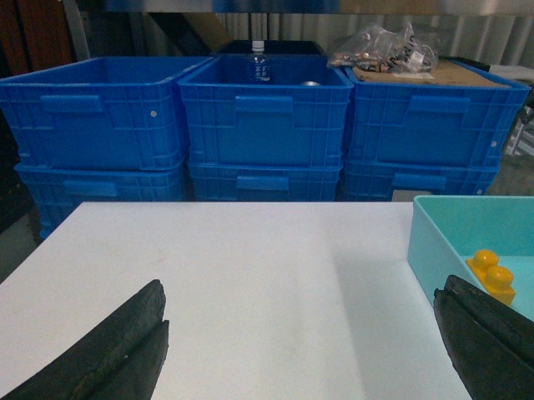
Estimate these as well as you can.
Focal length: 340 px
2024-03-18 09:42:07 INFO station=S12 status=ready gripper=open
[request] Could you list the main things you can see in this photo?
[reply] There are stacked blue crates, a plastic bottle, some clear plastic wrapping, a white table, a teal bin with a small orange-yellow object in it, and two dark gripper fingers.
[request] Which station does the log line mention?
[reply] The log line mentions station S12.
[request] How long is a straight line from the fingertips to the box seen at (434, 242)? Reply in plain English.
[reply] The box seen at (434, 242) is 351 millimeters away.
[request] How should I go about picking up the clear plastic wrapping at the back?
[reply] Pinch it gently and lift it slowly, since it looks thin and crumpled and could snag or tear.
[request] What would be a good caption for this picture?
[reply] A gripper's view across an empty white tabletop towards a row of stacked blue crates.
